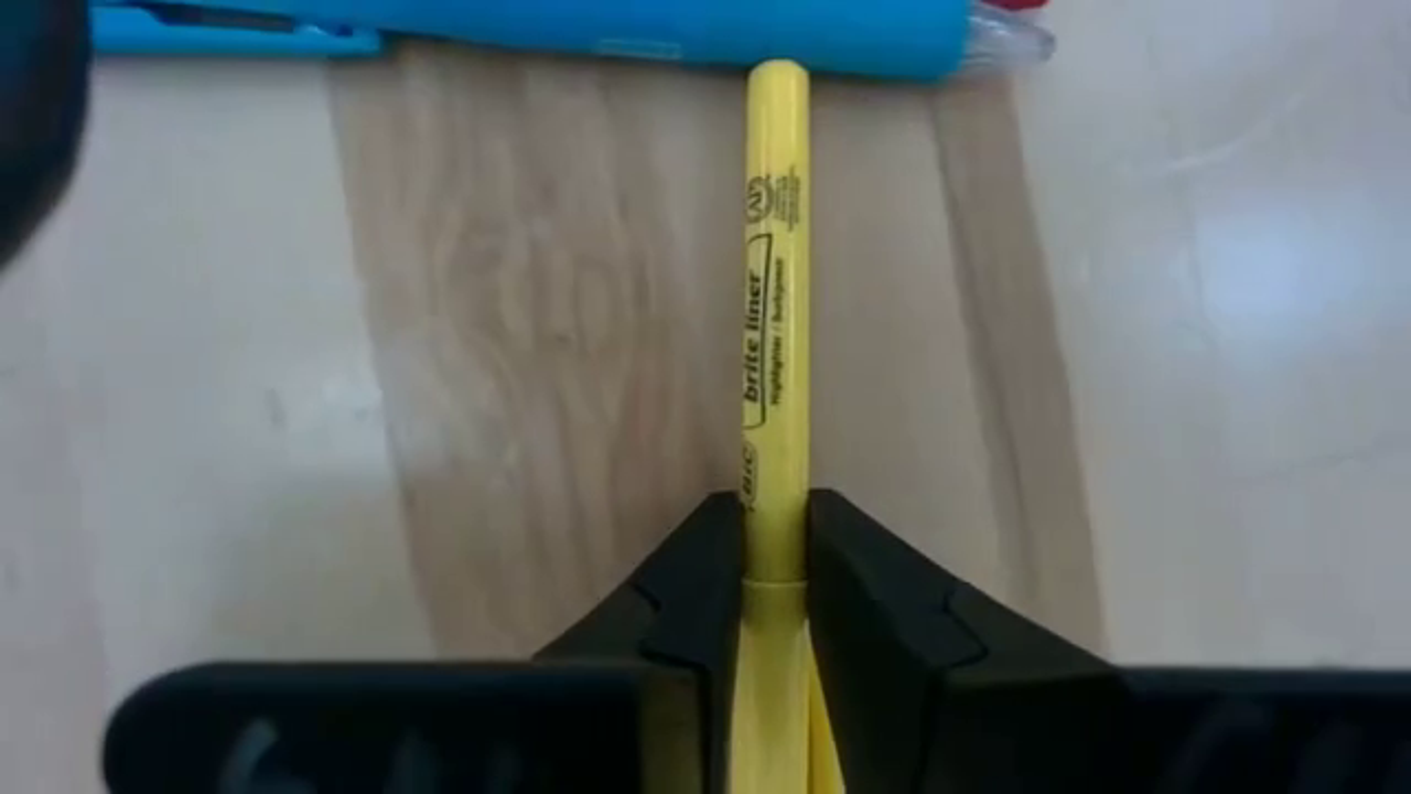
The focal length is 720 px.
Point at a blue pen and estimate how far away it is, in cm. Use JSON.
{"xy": [898, 40], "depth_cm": 8.6}
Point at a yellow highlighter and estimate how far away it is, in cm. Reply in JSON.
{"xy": [781, 737], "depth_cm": 9.0}
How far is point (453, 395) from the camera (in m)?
0.087
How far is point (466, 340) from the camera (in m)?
0.086
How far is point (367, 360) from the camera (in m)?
0.086
